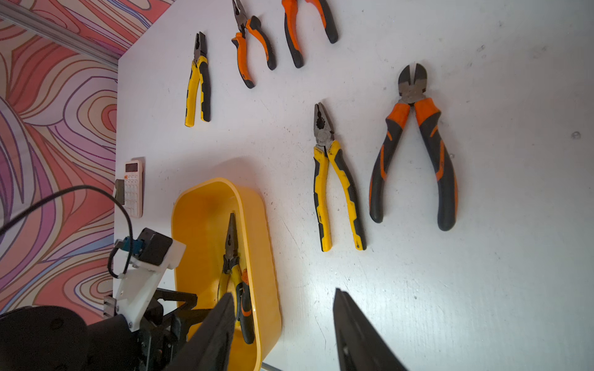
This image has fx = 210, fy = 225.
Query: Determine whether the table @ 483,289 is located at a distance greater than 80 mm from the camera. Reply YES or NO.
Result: YES
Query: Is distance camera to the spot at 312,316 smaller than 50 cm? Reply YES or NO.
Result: YES
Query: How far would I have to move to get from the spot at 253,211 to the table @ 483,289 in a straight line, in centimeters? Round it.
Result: 25 cm
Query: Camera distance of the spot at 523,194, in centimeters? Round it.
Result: 18 cm
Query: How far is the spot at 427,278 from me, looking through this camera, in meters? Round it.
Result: 0.21 m
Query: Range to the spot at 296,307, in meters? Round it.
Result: 0.29 m
